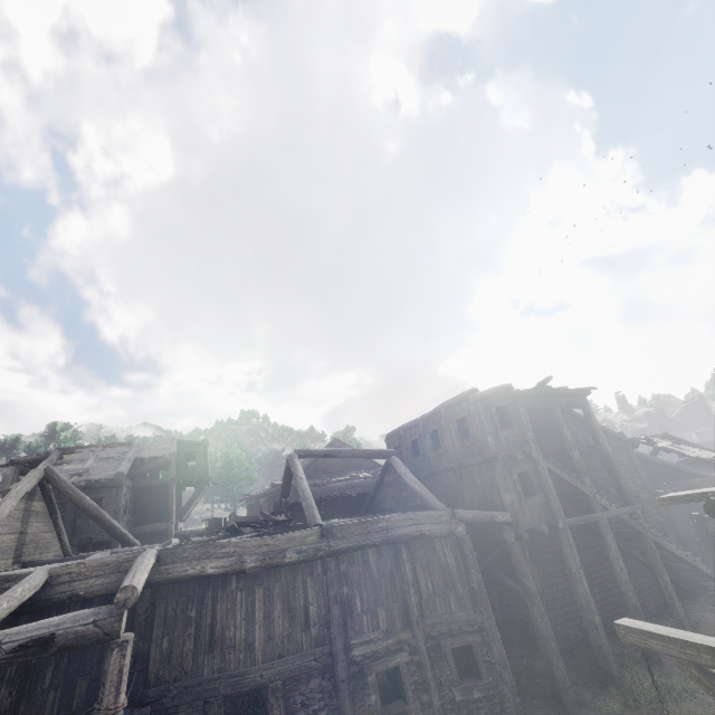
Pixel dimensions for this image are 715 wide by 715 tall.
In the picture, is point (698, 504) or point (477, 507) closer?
point (477, 507)

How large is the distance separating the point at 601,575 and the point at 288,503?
14.9 m

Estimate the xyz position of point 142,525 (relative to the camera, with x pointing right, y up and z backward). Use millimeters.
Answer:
(-13469, -10531, -22391)

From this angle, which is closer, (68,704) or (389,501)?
(68,704)

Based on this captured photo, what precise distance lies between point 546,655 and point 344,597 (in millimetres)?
7095

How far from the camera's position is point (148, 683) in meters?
8.27

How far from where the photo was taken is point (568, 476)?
1544 cm

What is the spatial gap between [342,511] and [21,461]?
21.7 m

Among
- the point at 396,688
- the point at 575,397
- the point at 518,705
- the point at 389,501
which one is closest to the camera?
the point at 518,705

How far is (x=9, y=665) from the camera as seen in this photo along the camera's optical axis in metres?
6.28

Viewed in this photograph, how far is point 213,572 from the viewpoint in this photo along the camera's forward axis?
31.2 ft

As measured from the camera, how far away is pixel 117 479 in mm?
20469

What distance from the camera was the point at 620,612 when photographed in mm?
16000

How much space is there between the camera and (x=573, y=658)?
45.4 feet

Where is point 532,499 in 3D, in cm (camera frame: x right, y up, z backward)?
(699, -570, -1430)

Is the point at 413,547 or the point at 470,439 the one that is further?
the point at 470,439

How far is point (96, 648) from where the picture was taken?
26.9 feet

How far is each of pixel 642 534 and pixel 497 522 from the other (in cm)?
812

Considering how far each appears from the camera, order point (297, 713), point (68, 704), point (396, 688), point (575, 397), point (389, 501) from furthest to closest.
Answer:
point (575, 397), point (389, 501), point (396, 688), point (297, 713), point (68, 704)

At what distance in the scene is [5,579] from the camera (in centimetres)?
827

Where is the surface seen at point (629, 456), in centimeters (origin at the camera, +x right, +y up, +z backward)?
(1565, -569, -2056)

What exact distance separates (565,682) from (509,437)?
7940 millimetres

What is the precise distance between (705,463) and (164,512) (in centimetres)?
3508
